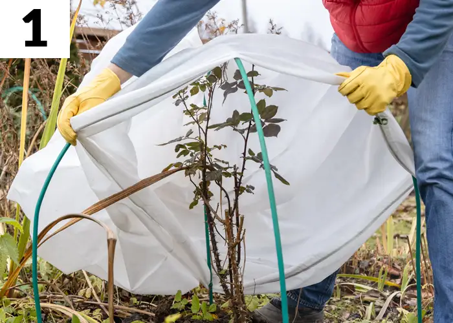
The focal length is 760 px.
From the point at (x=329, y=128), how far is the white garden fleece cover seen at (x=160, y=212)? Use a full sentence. From the point at (x=329, y=128) to the white garden fleece cover seen at (x=160, y=212) it is 0.56 m.
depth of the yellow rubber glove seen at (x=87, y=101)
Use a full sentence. Seen from the camera, the yellow rubber glove seen at (x=87, y=101) lies at a depth of 2.04 m.
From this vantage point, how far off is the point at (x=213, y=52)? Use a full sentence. The estimated depth of the point at (x=213, y=52) from the camera is 1.95 m.
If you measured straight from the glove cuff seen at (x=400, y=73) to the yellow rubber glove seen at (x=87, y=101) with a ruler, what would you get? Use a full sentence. The segment joining the glove cuff seen at (x=400, y=73) and the yellow rubber glove seen at (x=87, y=101) has a length of 0.82 m.
